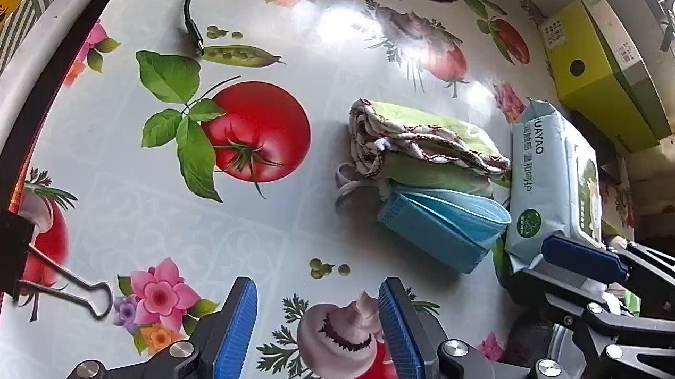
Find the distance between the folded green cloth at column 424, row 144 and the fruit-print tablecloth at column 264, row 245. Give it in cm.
The distance is about 11.1 centimeters.
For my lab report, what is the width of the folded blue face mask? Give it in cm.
4.6 centimeters or so.
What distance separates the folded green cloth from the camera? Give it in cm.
The camera is 18.4 centimeters from the folded green cloth.
